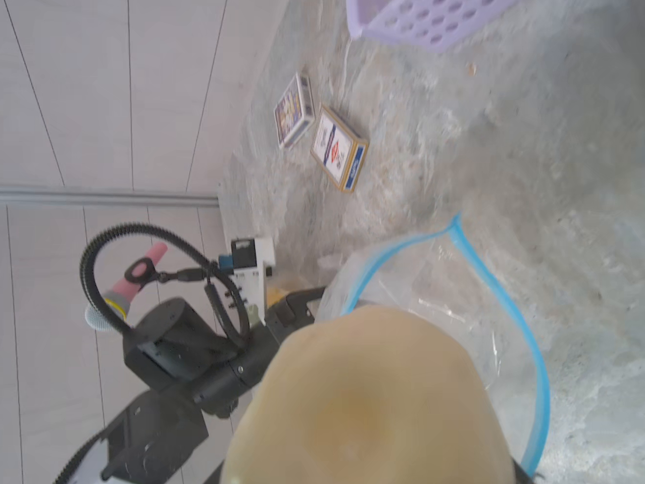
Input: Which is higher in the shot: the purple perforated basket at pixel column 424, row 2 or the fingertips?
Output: the purple perforated basket at pixel column 424, row 2
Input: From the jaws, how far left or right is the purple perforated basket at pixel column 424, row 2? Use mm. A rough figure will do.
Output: right: 33
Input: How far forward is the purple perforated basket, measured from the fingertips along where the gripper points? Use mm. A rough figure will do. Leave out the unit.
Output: 185
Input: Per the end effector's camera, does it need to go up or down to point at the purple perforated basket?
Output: up
